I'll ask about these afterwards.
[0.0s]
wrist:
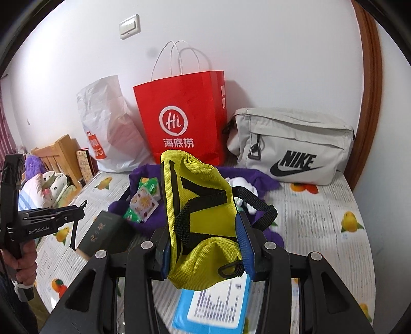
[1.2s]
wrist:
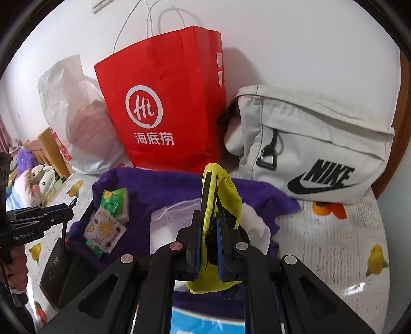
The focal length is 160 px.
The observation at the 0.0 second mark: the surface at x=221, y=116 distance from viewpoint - 40.8 cm
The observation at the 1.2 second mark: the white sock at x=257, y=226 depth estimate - 15.7 cm
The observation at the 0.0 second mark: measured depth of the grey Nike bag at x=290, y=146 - 33.3 cm
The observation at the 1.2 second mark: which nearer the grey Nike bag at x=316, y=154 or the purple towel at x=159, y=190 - the grey Nike bag
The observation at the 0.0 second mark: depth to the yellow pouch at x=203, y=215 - 11.6 cm
